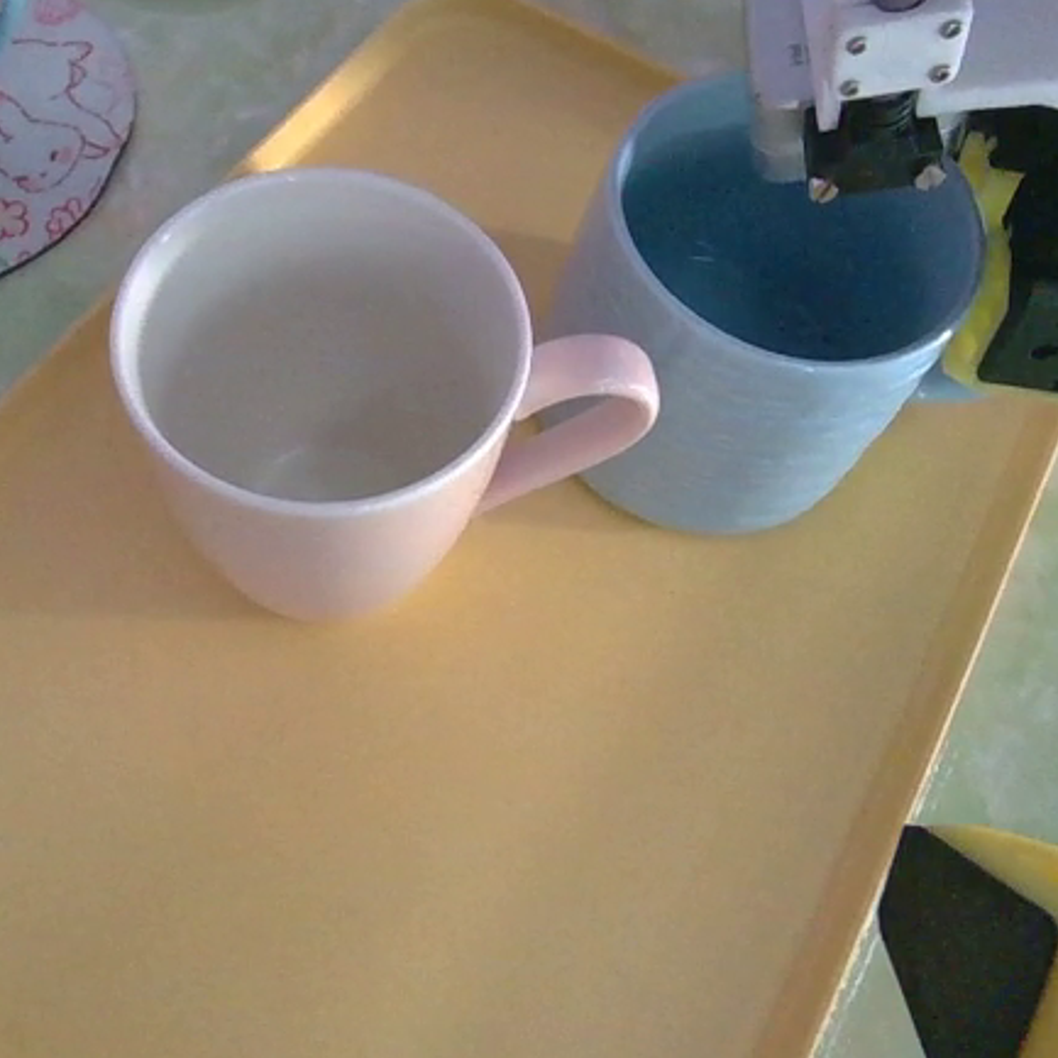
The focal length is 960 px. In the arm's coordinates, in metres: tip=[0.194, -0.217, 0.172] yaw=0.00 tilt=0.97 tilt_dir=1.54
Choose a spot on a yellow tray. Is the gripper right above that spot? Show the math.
Yellow tray: pixel (480, 853)
Spot straight below the gripper: (388, 910)
Gap right in the picture ≈ 0.023 m
Gap up in the picture ≈ 0.014 m
Picture right, in the arm's axes = (cos(yaw), sin(yaw)) = (cos(0.00), sin(0.00)) = (1.000, 0.000)
Picture up, in the arm's axes = (-sin(yaw), cos(yaw)) = (0.000, 1.000)
Move = gap right × picture right + gap up × picture up = 0.023 × (1.000, 0.000) + 0.014 × (0.000, 1.000) = (0.023, 0.014) m
Target = tip + move = (0.194, -0.217) + (0.023, 0.014) = (0.217, -0.203) m
Length of the move = √(0.023² + 0.014²) = 0.027 m
Lined up (within 0.02 m)? 0.027 ≥ 0.02, so no
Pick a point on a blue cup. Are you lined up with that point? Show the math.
Blue cup: pixel (768, 328)
Spot straight below the gripper: (388, 910)
Gap right in the picture ≈ 0.111 m
Gap up in the picture ≈ 0.162 m
Picture right, in the arm's axes = (cos(yaw), sin(yaw)) = (cos(0.00), sin(0.00)) = (1.000, 0.000)
Picture up, in the arm's axes = (-sin(yaw), cos(yaw)) = (0.000, 1.000)
Move = gap right × picture right + gap up × picture up = 0.111 × (1.000, 0.000) + 0.162 × (0.000, 1.000) = (0.111, 0.162) m
Target = tip + move = (0.194, -0.217) + (0.111, 0.162) = (0.305, -0.055) m
Length of the move = √(0.111² + 0.162²) = 0.196 m
Lined up (within 0.02 m)? 0.196 ≥ 0.02, so no
